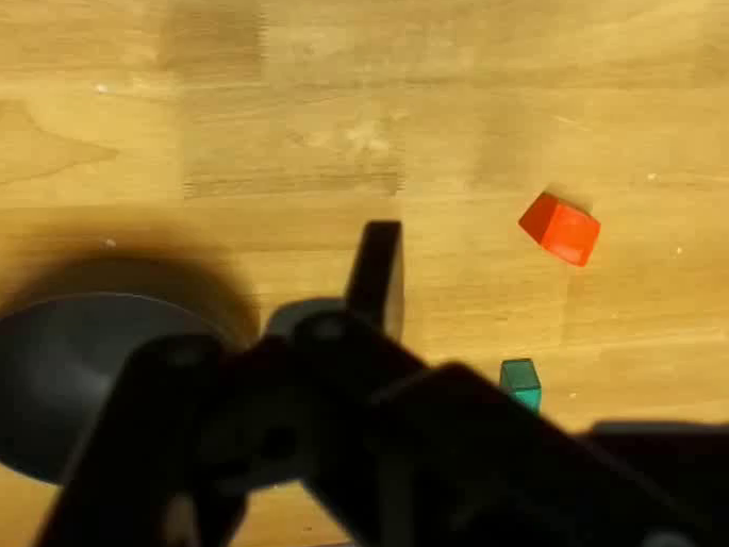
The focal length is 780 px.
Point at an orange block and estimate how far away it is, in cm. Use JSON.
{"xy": [561, 226], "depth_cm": 52.5}
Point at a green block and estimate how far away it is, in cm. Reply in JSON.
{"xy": [523, 373], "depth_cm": 61.9}
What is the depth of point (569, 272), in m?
0.576
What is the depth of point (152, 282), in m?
0.465
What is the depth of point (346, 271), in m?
0.535
